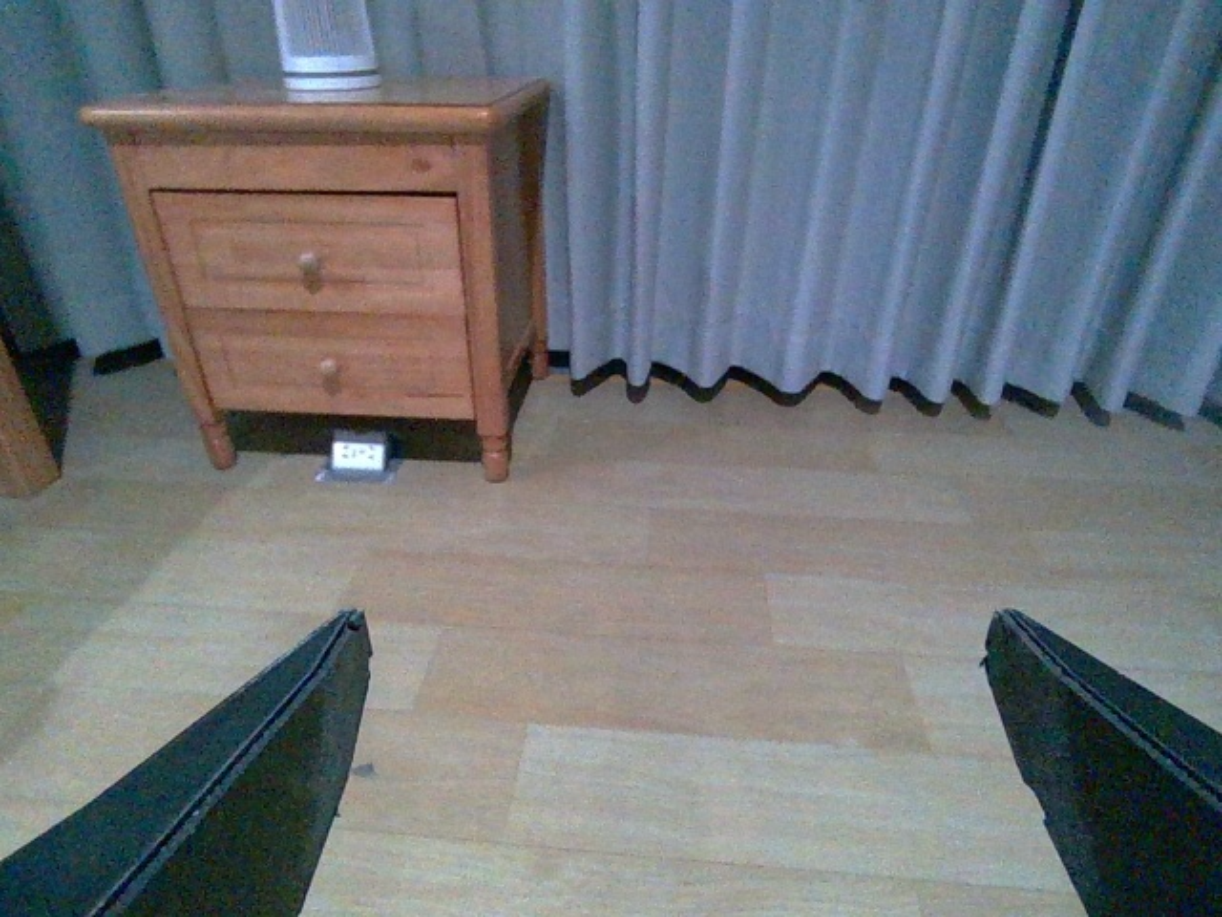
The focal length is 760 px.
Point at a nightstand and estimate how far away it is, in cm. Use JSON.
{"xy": [340, 243], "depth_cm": 89.3}
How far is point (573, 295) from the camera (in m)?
1.226
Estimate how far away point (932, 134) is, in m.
1.030
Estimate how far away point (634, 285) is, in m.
1.205
